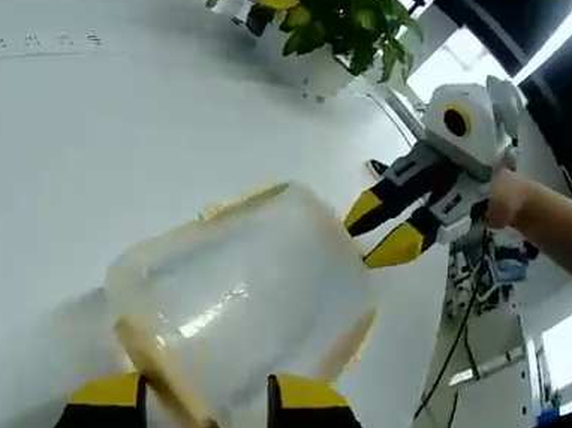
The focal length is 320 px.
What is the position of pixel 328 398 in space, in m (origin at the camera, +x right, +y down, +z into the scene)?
(0.017, 0.060, 0.091)

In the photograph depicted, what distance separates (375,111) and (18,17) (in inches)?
40.14

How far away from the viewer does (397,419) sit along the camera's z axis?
0.910 ft

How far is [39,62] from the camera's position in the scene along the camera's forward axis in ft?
0.73

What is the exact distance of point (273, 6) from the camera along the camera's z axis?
0.46 metres

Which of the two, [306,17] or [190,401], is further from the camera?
[306,17]

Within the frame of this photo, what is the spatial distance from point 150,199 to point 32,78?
6.95 inches

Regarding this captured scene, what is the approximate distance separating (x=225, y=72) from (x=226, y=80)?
0.98 inches

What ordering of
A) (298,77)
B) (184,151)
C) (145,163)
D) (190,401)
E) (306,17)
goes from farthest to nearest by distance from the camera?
1. (298,77)
2. (306,17)
3. (184,151)
4. (145,163)
5. (190,401)

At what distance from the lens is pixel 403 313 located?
39.4 cm

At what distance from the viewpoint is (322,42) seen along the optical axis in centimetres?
50.3

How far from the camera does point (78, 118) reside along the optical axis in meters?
0.22

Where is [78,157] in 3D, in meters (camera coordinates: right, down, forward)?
(-0.154, -0.045, 0.200)

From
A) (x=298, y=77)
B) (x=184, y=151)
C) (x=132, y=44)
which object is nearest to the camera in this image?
(x=184, y=151)

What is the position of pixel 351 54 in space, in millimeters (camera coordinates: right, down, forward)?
(135, -293, 532)

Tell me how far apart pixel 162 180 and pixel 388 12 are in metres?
0.49

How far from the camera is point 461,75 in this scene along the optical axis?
4.33 m

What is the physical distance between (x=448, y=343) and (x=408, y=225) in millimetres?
2813

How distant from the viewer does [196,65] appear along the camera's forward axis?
40.7 centimetres

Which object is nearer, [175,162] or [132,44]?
[175,162]

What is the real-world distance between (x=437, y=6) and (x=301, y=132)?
18.056 feet

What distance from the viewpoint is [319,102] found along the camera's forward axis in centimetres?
63.4

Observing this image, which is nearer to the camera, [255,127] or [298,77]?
[255,127]
